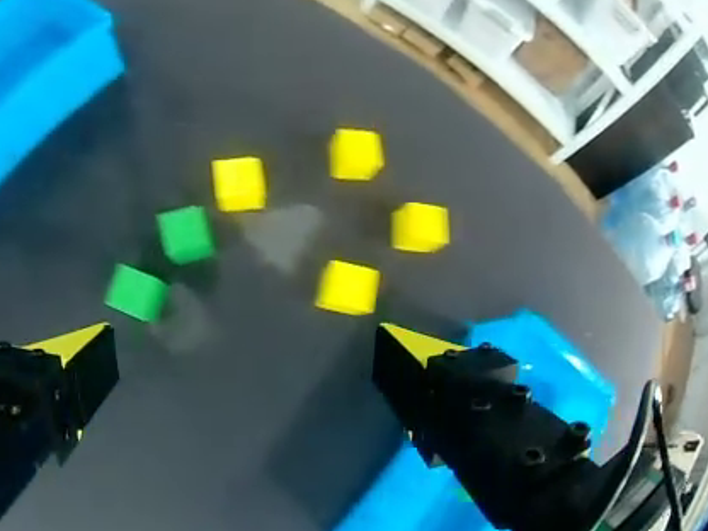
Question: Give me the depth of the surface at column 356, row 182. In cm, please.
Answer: Approx. 29.2 cm.

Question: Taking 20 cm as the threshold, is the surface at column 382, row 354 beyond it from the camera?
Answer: No.

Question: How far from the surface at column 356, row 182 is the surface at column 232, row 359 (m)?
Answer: Approx. 0.169 m.

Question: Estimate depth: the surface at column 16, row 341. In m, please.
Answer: Approx. 0.183 m.

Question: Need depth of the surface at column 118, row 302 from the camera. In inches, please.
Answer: Approx. 7.7 in.

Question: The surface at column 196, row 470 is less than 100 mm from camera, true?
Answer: No.

